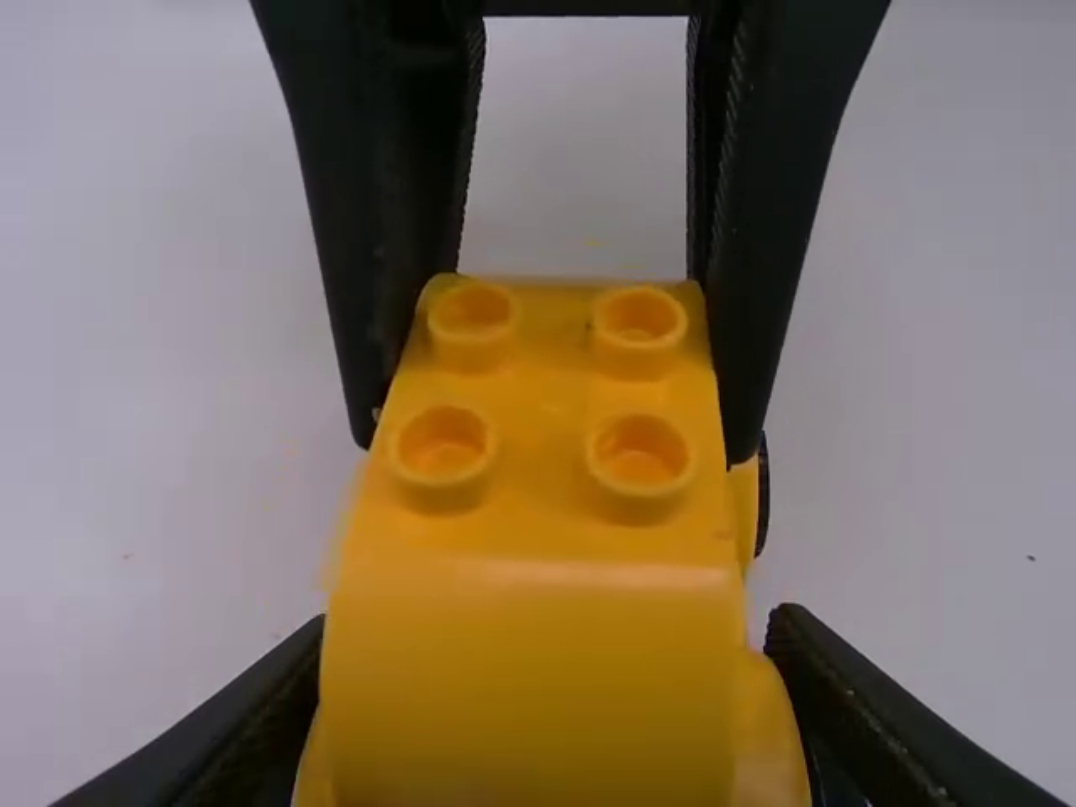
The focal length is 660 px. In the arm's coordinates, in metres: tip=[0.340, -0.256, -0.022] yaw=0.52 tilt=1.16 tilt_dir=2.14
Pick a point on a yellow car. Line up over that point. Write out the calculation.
Yellow car: at (530, 671)
Going straight down, the gripper lands at: (555, 648)
Gap right in the image ~ 0.003 m
Gap up in the image ~ -0.017 m
Image right, in the arm's axes = (cos(yaw), sin(yaw)) = (cos(0.52), sin(0.52)) = (0.868, 0.497)
Image up, in the arm's axes = (-sin(yaw), cos(yaw)) = (-0.497, 0.868)
Move = gap right * image right + gap up * image up = 0.003 * (0.868, 0.497) + (-0.017) * (-0.497, 0.868) = (0.011, -0.013) m
Goal = tip + move = (0.340, -0.256) + (0.011, -0.013) = (0.351, -0.269) m
Distance to move = sqrt(0.011**2 + (-0.013)**2) = 0.017 m
Lined up to begin with (within 0.02 m)? 0.017 < 0.02, so yes
